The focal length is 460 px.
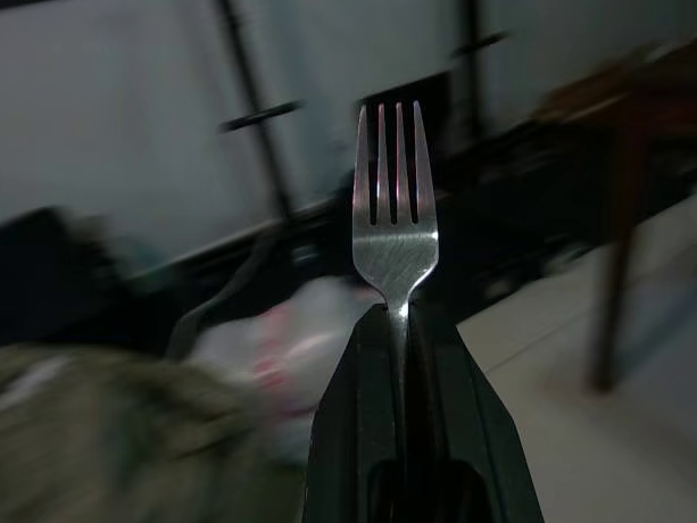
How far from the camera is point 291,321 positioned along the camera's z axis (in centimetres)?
102.2

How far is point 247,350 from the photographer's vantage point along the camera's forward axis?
100.5cm

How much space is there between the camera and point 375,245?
4.63 inches

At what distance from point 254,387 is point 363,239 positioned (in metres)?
0.86

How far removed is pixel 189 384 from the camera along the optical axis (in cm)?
77.6

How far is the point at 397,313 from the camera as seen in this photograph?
10.4cm

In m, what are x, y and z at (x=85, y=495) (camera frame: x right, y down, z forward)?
(-0.365, 0.324, 0.637)

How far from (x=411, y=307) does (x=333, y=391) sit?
2.7 cm

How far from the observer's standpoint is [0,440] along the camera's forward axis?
0.67 metres

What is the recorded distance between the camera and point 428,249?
0.377 ft

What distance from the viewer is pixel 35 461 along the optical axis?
65.5cm

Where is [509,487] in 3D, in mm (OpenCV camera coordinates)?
(22, 31, 64)

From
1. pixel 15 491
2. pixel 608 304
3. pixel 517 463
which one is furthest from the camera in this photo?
pixel 608 304

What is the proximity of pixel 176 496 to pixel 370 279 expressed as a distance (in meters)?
0.70

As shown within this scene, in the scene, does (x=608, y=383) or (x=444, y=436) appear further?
(x=608, y=383)

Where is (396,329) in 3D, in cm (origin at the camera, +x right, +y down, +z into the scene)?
(1.0, 1.4, 9.8)

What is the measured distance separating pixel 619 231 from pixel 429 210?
0.82m

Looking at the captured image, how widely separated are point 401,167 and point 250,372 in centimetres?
88.9

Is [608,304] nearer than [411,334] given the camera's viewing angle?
No

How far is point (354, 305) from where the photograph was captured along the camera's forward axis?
3.317 ft

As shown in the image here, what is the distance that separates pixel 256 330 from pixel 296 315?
10.7 centimetres

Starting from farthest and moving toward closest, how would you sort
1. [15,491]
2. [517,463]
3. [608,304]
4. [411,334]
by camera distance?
[608,304]
[15,491]
[411,334]
[517,463]
